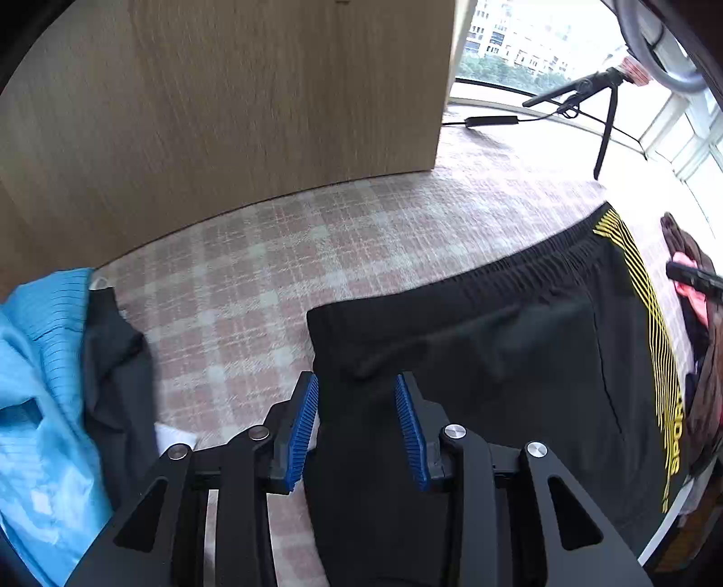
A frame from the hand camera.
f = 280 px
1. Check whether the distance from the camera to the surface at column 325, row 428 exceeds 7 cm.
yes
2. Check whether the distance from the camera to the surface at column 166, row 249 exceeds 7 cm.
yes
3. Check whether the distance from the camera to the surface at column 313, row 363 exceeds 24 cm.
no
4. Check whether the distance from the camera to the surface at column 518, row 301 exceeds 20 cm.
no
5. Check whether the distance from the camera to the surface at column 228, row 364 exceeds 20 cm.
no
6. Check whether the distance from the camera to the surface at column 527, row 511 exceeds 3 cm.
yes
